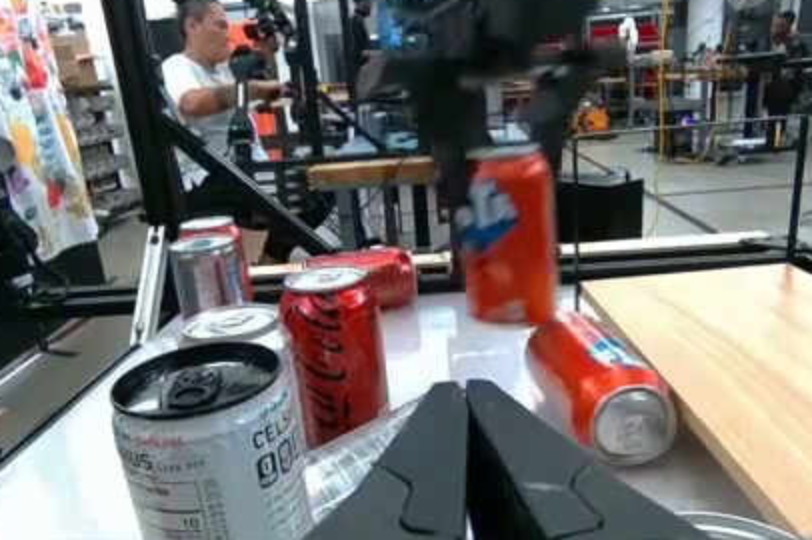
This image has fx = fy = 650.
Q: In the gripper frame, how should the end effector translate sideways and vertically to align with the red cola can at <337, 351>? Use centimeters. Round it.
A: It's 5 centimeters left and 11 centimeters down.
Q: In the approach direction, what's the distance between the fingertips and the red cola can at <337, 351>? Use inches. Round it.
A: Roughly 11 inches ahead of the tips.
